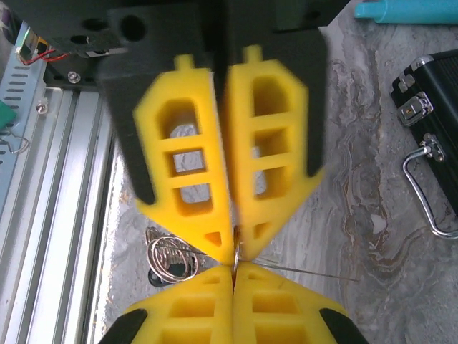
Measuring sideways from the metal latch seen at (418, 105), which edge of the frame, right or left, could a ruler reach only in the longest distance?
(A) right
(B) left
B
If the image were flipped top to bottom before planning, on which side, right or left, would the metal latch appear?
(A) right
(B) left
A
